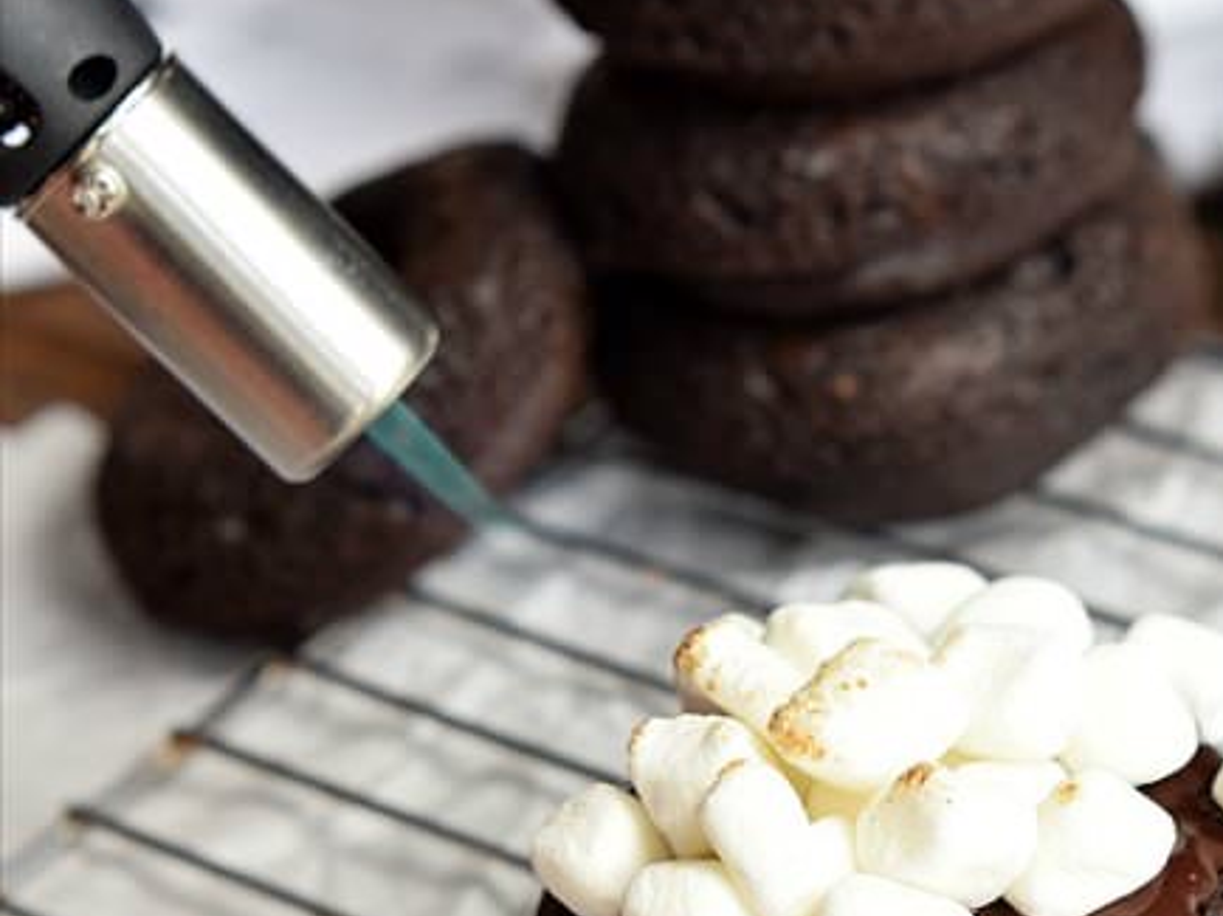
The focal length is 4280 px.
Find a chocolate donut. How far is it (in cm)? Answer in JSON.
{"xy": [911, 373], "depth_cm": 50.5}
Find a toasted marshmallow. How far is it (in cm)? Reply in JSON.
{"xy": [956, 830], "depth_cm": 37.7}
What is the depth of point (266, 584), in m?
0.51
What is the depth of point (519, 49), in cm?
64.9
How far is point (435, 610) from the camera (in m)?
0.52
